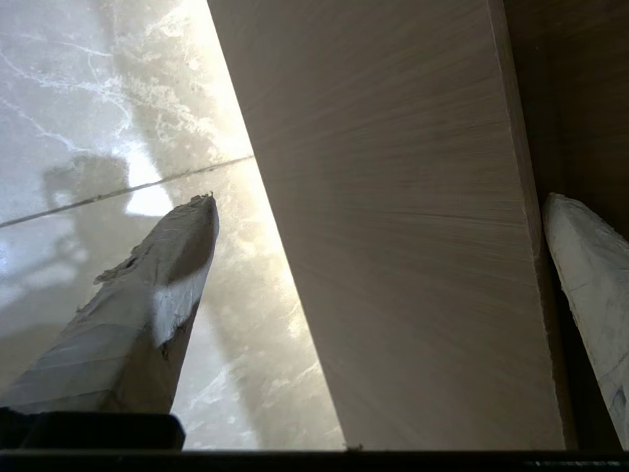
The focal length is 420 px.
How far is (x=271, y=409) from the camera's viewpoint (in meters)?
0.579

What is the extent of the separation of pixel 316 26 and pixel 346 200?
0.078 m

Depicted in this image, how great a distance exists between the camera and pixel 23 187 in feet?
1.531

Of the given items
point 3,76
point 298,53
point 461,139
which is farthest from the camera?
point 3,76

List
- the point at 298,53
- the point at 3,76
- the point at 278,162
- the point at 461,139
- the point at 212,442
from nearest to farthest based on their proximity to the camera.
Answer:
the point at 461,139 < the point at 298,53 < the point at 278,162 < the point at 3,76 < the point at 212,442

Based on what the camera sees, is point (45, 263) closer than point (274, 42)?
No

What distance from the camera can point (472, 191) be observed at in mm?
124

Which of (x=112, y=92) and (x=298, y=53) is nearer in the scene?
(x=298, y=53)

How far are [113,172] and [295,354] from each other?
32.1 cm

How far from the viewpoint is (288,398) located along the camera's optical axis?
0.586m

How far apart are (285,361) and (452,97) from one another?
513 millimetres

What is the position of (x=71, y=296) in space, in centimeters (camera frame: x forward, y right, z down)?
(48.7, -26.7, 6.7)

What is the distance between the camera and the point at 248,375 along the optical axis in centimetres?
56.4

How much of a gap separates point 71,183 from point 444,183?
464mm

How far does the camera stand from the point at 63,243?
482 mm

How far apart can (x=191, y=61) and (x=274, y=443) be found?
0.503 meters

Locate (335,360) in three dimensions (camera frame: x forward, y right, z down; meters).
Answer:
(0.321, 0.016, 0.094)

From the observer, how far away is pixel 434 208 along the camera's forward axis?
14.3 cm

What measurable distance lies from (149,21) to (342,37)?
41.7 centimetres

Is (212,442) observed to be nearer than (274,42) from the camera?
No

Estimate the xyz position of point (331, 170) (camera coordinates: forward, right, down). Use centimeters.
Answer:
(21.3, 0.9, -3.3)

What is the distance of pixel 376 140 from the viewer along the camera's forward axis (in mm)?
164

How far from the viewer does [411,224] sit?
159 millimetres
